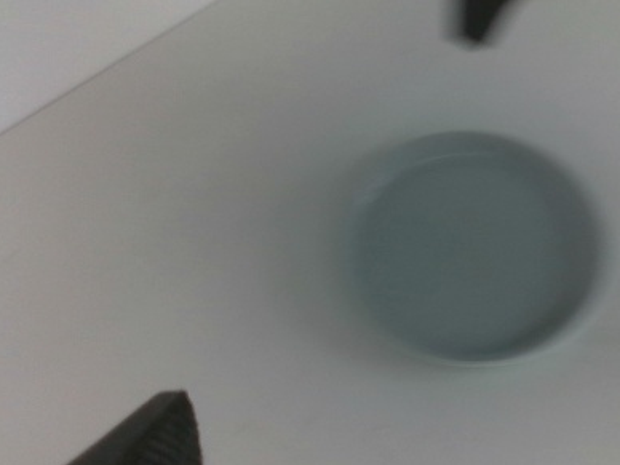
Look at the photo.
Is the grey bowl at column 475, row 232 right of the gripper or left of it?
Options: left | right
right
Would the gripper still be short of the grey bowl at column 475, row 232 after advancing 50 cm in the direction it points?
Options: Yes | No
No
